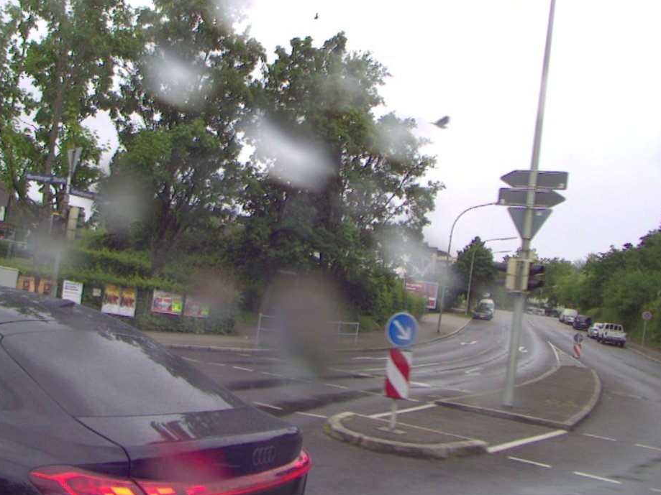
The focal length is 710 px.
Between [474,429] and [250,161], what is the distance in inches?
1033

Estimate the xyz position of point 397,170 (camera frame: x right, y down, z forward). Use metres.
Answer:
(3.66, -4.19, 42.00)

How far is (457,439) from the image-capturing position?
933 cm

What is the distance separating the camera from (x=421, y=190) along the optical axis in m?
38.3

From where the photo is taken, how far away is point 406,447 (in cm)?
850

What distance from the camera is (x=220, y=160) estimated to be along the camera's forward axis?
28.5m

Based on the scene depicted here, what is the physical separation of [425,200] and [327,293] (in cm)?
750

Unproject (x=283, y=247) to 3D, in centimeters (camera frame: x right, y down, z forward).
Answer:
(-216, 1, 3184)

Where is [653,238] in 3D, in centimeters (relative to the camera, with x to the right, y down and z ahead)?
(3332, -67, 7968)

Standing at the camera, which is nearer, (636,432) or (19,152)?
(636,432)

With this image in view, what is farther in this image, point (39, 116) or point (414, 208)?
point (414, 208)

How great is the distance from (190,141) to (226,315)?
21.0 ft

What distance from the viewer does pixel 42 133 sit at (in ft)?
90.5

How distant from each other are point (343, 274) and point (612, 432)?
84.9 ft

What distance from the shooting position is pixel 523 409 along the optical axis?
48.0 ft

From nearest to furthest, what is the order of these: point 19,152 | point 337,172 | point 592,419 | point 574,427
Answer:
point 574,427 → point 592,419 → point 19,152 → point 337,172

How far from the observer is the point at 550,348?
4968cm

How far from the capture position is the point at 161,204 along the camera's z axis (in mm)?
29477

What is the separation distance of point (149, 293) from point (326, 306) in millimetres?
18147

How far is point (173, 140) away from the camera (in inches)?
920

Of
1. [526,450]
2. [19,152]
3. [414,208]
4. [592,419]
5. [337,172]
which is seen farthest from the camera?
[414,208]

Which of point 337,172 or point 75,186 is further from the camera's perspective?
point 337,172

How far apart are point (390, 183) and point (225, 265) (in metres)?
9.99
